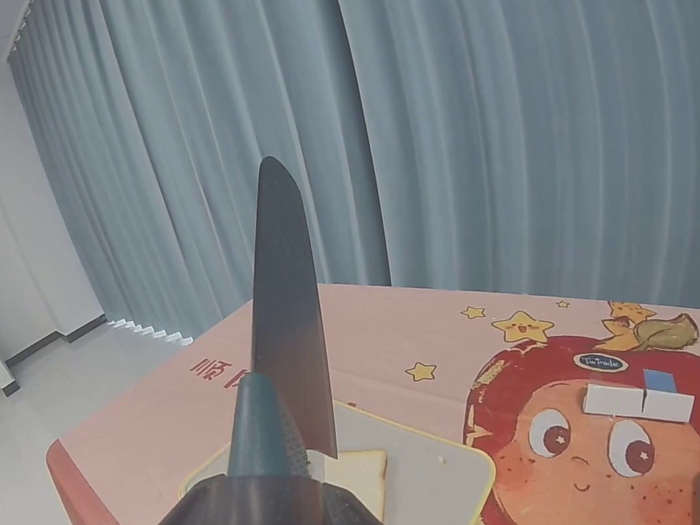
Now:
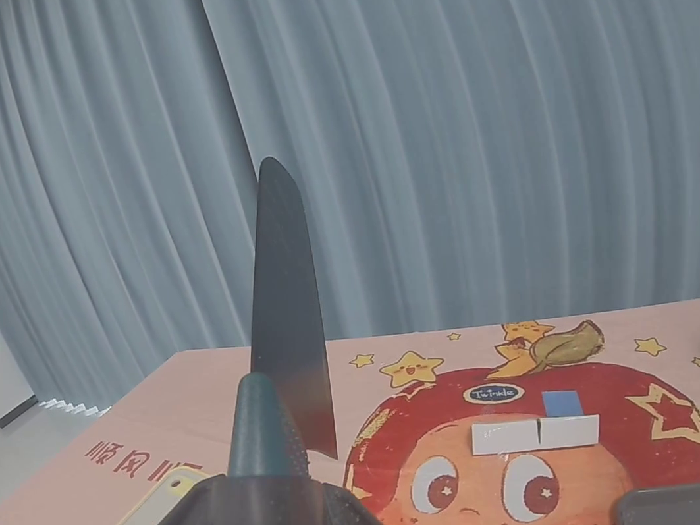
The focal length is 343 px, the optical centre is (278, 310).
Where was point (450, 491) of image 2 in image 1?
[563, 440]
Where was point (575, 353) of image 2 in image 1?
[674, 341]
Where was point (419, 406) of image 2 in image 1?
[532, 362]
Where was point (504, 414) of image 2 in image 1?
[610, 382]
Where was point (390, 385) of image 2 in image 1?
[503, 339]
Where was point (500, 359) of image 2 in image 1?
[607, 332]
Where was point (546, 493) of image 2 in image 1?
[644, 455]
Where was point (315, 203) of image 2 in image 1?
[421, 152]
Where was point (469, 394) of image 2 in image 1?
[579, 359]
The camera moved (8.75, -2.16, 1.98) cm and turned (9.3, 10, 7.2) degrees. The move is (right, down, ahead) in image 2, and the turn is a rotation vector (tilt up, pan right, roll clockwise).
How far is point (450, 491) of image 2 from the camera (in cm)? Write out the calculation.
In image 1: (563, 440)
Lens distortion: too large to triangulate
Estimated depth ≈ 25.2 cm
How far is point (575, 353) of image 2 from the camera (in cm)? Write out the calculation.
In image 1: (674, 341)
Lens distortion: too large to triangulate
Estimated depth ≈ 33.2 cm
